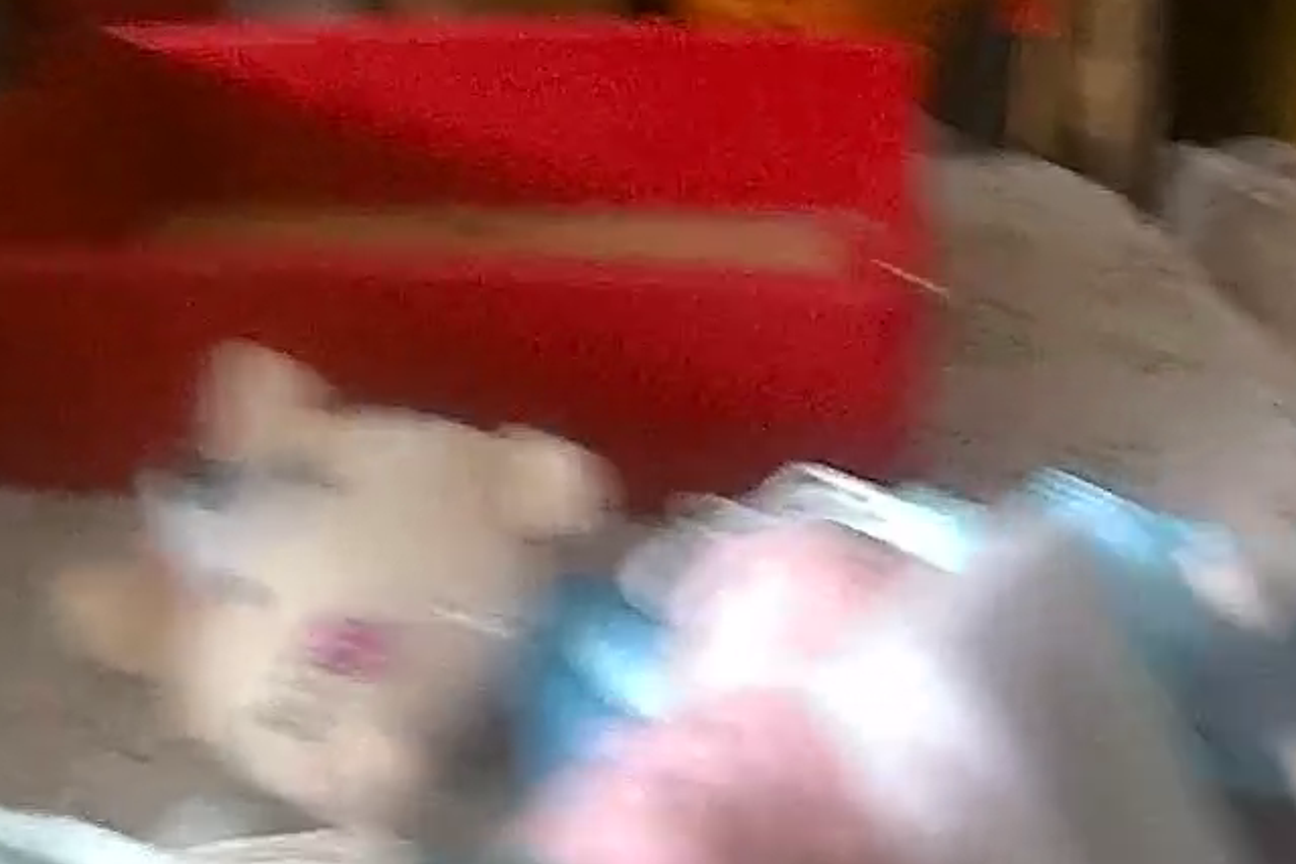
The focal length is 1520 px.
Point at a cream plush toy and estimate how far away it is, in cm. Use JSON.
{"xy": [323, 609], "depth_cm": 26.3}
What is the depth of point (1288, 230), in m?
0.718
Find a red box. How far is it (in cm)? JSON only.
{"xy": [31, 325], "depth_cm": 33.4}
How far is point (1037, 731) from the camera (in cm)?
18.7
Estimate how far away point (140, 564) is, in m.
0.289
